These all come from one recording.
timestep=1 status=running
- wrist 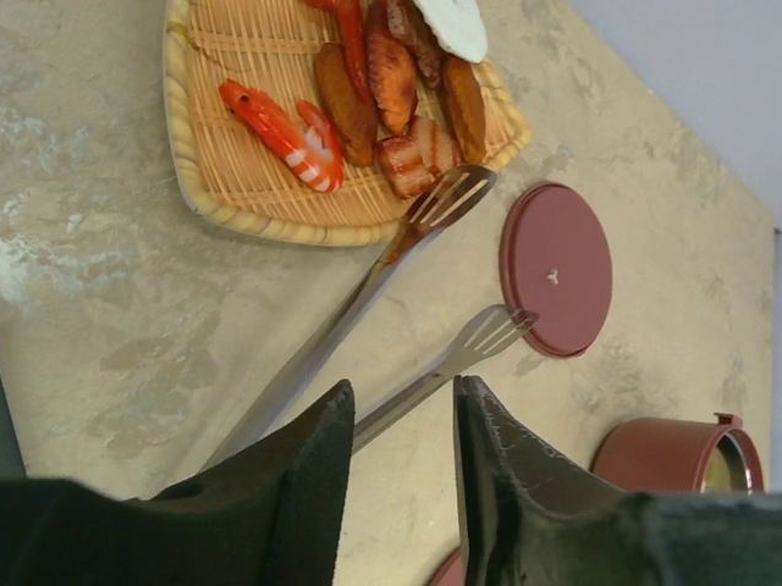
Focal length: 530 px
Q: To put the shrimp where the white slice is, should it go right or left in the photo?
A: right
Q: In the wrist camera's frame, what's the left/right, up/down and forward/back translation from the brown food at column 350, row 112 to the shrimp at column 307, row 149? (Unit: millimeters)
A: left by 17, down by 28, back by 27
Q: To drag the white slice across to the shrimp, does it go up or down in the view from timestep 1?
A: down
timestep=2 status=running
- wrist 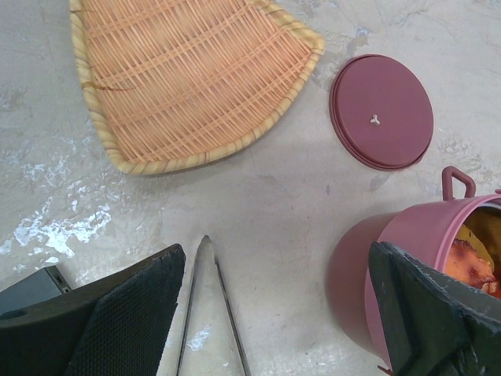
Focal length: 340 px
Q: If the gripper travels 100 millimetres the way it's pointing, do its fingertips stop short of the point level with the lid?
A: yes
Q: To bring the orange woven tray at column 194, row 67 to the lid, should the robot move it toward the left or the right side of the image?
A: right
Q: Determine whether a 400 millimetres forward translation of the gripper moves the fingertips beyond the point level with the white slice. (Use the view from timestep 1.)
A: yes
